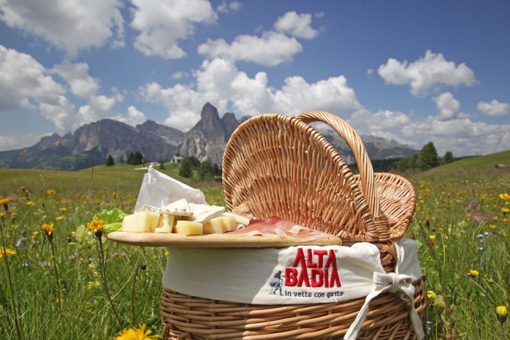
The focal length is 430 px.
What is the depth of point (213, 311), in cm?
56.0
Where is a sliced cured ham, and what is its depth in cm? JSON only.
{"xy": [280, 230], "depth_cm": 62.2}
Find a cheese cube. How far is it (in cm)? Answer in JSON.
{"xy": [140, 222], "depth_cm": 55.4}
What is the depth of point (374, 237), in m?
0.62
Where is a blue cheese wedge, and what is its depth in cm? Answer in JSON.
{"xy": [205, 212], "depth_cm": 60.4}
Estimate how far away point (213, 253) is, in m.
0.57
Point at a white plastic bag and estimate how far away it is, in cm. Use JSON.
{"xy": [165, 190], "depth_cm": 72.3}
